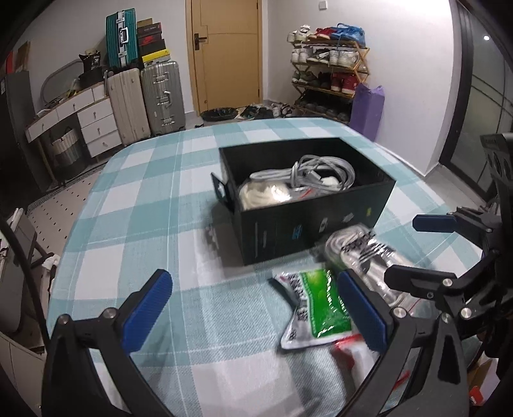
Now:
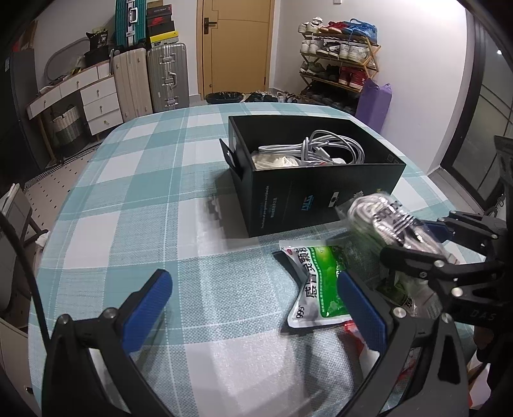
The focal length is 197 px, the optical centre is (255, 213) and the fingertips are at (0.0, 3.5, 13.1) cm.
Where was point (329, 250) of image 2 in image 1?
[320, 274]
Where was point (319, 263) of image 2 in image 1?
[310, 287]
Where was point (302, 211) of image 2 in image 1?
[292, 240]
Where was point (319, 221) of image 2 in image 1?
[311, 245]
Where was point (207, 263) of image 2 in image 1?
[207, 292]
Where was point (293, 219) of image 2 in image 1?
[285, 247]
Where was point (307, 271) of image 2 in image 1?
[298, 296]
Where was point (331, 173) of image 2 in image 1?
[317, 203]
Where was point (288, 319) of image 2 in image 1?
[281, 342]
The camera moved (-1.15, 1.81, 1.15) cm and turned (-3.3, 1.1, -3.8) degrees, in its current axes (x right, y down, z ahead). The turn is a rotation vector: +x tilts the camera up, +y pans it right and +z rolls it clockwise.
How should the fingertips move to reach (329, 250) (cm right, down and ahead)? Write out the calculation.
Same point in image 1: (320, 274)
Lens distortion: small
With the camera's turn undone = (320, 274) rotated by (3.3, -1.1, 3.8) degrees = (311, 265)
Parallax in x = 311 − 329 = -18 px
Pixels from centre = 311 − 255 = 56 px
Depth = (focal length × move right − pixels from centre × move ahead) / parallax = (197 × (-1.15) − 56 × 1.15) / (-18) = (-226.55 − 64.4) / (-18) = -290.95 / (-18) = 16.2 cm
Right of the camera ≈ 6.5 cm
Down from the camera ≈ 3.3 cm
Offset = (right, down, depth) − fingertips = (6.5, 3.3, 16.2) − (0.0, 3.5, 13.1) = (6.5, -0.2, 3.1) cm
Would the fingertips close on that exact spot? no
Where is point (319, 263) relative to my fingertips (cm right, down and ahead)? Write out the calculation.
Same point in image 1: (310, 287)
Lens distortion: small
With the camera's turn undone = (310, 287) rotated by (3.3, -1.1, 3.8) degrees = (300, 277)
Parallax in x = 300 − 319 = -19 px
Pixels from centre = 300 − 255 = 45 px
Depth = (focal length × move right − pixels from centre × move ahead) / parallax = (197 × (-1.15) − 45 × 1.15) / (-19) = (-226.55 − 51.75) / (-19) = -278.3 / (-19) = 14.6 cm
Right of the camera ≈ 5.1 cm
Down from the camera ≈ 4.0 cm
Offset = (right, down, depth) − fingertips = (5.1, 4.0, 14.6) − (0.0, 3.5, 13.1) = (5.1, 0.5, 1.5) cm
Would the fingertips close on that exact spot? no
